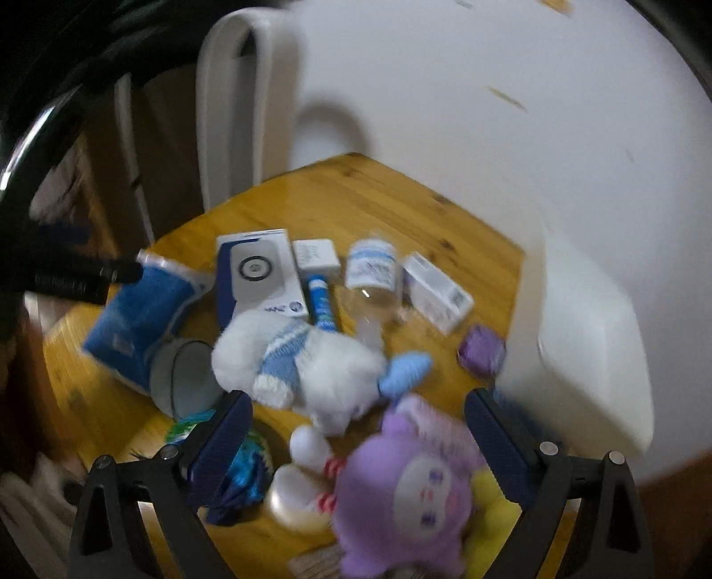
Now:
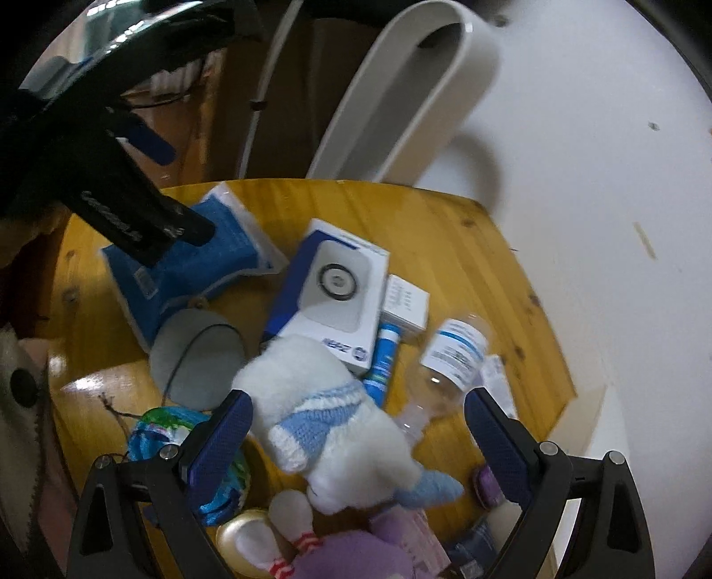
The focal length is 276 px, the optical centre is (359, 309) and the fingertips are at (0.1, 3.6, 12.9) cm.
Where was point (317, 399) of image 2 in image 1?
[273, 342]
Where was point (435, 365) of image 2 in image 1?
[358, 282]
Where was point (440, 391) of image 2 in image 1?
[375, 299]
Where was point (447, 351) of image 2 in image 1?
[360, 267]
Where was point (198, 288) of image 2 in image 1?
[162, 327]
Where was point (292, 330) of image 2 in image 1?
[238, 315]
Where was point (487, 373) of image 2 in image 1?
[412, 269]
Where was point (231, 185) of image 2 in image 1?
[148, 250]
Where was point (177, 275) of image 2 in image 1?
[142, 326]
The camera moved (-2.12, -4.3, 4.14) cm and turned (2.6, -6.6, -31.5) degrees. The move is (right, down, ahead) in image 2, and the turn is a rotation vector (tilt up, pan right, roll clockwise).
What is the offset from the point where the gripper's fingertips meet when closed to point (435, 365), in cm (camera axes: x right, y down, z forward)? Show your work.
In image 1: (358, 282)
Lens distortion: small
Corrected for the turn = (358, 282) rotated by (-2.6, 6.6, 31.5) degrees = (399, 306)
Disparity in y = 306 - 365 = -59 px
Pixels from centre = 306 - 309 = -3 px
Depth = (focal length * move down - pixels from centre * move ahead) / disparity = (276 * (-4.3) - (-3) * 4.14) / (-59) = (-1186.8 - (-12.42)) / (-59) = -1174.38 / (-59) = 19.9 cm
Right of the camera ~ 5.8 cm
Down from the camera ~ 4.3 cm
Offset = (right, down, depth) - fingertips = (5.8, 4.3, 19.9) - (0.1, 3.6, 12.9) = (5.7, 0.7, 7.0) cm
Would the fingertips close on that exact spot? no
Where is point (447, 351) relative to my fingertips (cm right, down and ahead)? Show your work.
In image 1: (360, 267)
Lens distortion: small
Corrected for the turn = (360, 267) rotated by (-2.6, 6.6, 31.5) degrees = (409, 294)
Disparity in y = 294 - 351 = -57 px
Pixels from centre = 294 - 309 = -15 px
Depth = (focal length * move down - pixels from centre * move ahead) / disparity = (276 * (-4.3) - (-15) * 4.14) / (-57) = (-1186.8 - (-62.1)) / (-57) = -1124.7 / (-57) = 19.7 cm
Right of the camera ~ 6.6 cm
Down from the camera ~ 3.2 cm
Offset = (right, down, depth) - fingertips = (6.6, 3.2, 19.7) - (0.1, 3.6, 12.9) = (6.5, -0.4, 6.8) cm
Would the fingertips close on that exact spot? no
